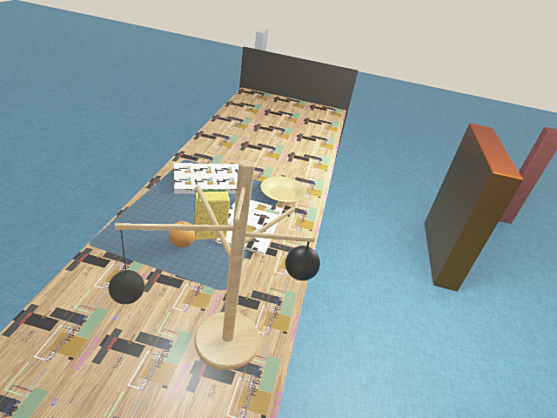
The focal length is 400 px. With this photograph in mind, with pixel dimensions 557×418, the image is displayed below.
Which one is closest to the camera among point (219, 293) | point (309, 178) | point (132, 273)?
point (132, 273)

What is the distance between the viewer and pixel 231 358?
0.782 metres

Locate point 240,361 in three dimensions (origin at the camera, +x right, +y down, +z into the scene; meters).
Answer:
(-0.075, 0.301, 0.779)

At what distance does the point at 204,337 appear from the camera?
31.95 inches

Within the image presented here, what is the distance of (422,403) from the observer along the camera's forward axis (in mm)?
1507

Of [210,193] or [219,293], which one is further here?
[219,293]

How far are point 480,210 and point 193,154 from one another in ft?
4.147

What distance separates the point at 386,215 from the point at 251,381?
6.308ft

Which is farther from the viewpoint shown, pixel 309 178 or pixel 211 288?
pixel 309 178

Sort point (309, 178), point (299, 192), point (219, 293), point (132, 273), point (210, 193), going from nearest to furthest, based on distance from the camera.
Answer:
point (132, 273), point (210, 193), point (219, 293), point (299, 192), point (309, 178)

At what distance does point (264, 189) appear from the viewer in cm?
128.7

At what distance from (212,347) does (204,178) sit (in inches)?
24.52

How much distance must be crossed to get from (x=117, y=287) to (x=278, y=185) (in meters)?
0.779

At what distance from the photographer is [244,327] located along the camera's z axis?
845mm

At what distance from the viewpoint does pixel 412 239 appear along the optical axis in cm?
235.0

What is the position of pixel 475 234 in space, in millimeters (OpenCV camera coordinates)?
(911, 119, 1828)

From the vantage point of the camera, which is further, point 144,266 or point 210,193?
point 144,266

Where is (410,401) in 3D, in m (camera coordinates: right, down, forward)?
(0.502, 0.734, 1.505)

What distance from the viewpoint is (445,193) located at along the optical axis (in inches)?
87.42

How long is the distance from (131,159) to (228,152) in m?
1.379

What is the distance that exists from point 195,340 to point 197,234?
21.4 centimetres

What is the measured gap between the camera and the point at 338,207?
2.507m

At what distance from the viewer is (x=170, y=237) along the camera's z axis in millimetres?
1008
